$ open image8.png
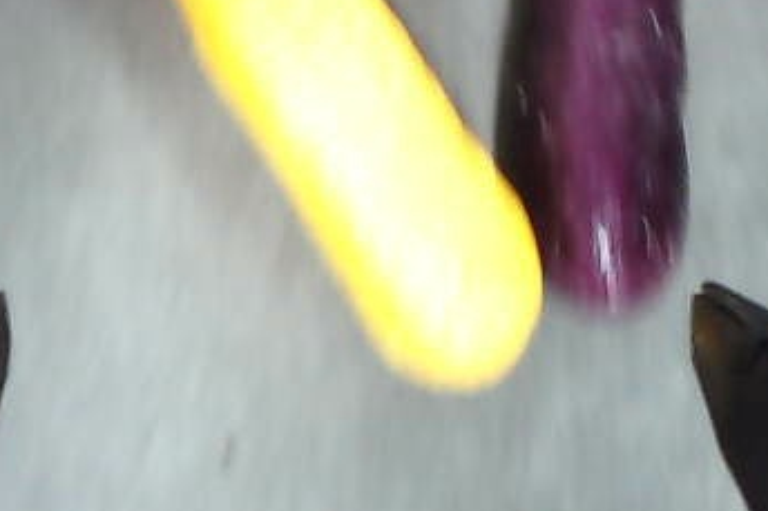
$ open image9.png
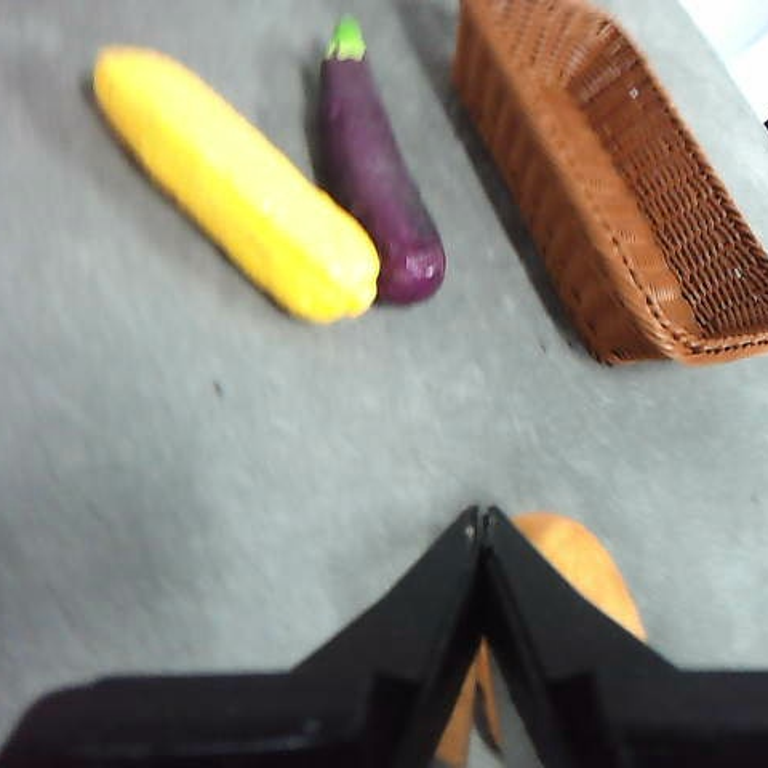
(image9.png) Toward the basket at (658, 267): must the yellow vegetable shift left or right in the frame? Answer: right
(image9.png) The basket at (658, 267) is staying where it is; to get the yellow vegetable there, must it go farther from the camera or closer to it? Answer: farther
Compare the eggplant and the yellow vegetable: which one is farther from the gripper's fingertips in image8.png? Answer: eggplant
